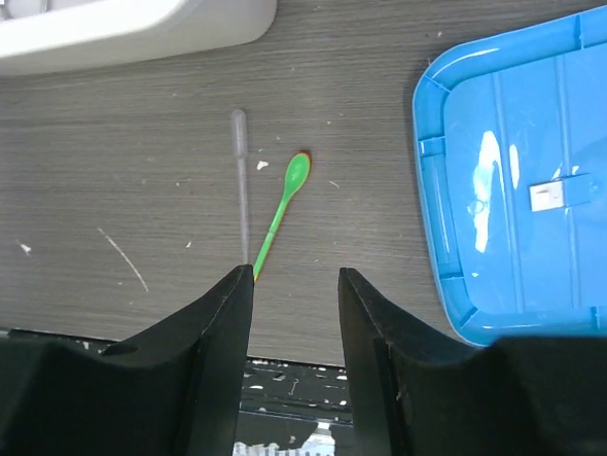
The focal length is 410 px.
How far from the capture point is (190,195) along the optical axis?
36.9cm

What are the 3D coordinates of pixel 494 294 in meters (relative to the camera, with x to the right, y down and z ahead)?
(0.158, 0.056, 0.335)

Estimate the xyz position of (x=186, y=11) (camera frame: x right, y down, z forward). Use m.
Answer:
(-0.047, -0.087, 0.162)

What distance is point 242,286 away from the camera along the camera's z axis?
123mm

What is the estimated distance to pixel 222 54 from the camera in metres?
0.330

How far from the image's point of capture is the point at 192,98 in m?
0.345

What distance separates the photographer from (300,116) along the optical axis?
1.087 ft

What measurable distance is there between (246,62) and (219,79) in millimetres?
27

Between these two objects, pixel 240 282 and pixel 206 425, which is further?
pixel 240 282

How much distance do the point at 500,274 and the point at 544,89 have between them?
0.144 m

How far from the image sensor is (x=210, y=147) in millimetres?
354

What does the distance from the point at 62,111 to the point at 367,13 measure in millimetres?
287

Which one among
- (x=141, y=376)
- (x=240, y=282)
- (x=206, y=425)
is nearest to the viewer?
(x=141, y=376)

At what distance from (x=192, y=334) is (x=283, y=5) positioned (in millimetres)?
299

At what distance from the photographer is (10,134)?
39.0 cm

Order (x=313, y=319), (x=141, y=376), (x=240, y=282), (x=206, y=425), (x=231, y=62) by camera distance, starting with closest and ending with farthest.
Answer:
(x=141, y=376), (x=206, y=425), (x=240, y=282), (x=231, y=62), (x=313, y=319)

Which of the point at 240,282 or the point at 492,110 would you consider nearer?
the point at 240,282

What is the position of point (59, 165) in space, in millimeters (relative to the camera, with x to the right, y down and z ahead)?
(-238, -61, 388)

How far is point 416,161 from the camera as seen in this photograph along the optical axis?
12.46 inches

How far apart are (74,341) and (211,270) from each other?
7.73 inches

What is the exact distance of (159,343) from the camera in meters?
0.078

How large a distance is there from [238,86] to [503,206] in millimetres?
234
